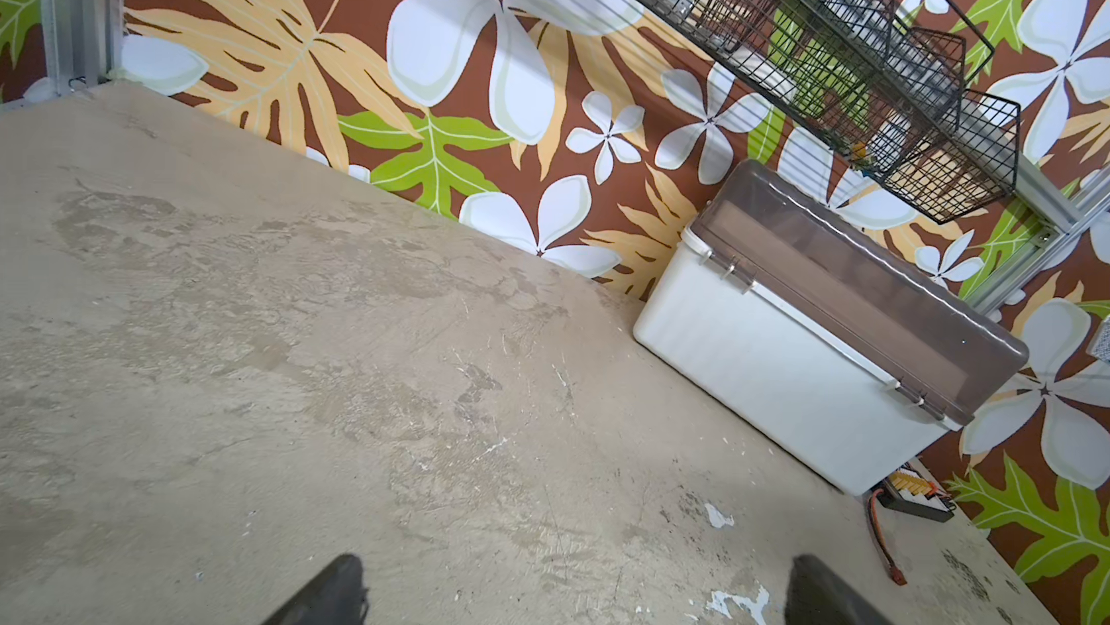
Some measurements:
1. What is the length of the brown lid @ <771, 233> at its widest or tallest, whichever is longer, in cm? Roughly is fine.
32
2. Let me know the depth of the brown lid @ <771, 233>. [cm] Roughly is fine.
44
